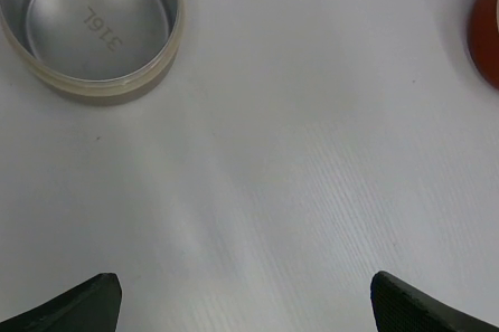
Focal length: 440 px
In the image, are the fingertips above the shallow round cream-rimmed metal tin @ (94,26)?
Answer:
Nope.
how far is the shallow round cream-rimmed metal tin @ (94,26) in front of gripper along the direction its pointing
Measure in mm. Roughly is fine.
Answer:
233 mm.
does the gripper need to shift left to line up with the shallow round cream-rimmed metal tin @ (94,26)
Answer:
Yep.
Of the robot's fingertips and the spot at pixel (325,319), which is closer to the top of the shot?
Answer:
The robot's fingertips.
